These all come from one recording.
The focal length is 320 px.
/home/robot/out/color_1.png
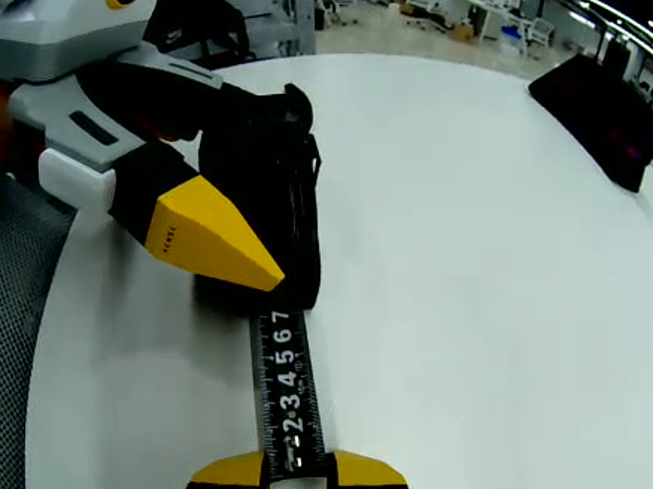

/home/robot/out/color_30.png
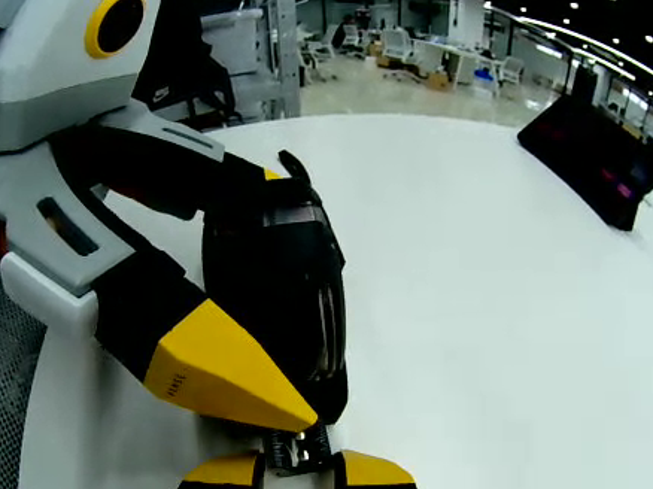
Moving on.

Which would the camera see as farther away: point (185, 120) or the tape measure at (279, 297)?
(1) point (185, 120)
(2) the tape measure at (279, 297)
(1)
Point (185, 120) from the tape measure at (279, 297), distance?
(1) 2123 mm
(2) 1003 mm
(2)
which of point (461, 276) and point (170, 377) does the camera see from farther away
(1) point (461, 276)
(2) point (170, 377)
(1)
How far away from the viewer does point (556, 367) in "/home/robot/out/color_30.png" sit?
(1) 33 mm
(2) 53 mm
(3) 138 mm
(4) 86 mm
(3)
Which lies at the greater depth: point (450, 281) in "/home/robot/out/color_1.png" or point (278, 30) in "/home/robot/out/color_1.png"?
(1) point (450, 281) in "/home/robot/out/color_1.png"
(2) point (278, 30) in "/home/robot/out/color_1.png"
(2)
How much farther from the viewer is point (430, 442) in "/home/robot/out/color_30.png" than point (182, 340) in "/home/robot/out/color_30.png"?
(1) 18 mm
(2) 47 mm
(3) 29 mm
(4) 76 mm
(2)
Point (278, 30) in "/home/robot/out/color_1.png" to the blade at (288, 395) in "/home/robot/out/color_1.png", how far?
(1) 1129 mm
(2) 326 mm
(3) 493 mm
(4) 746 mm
(1)
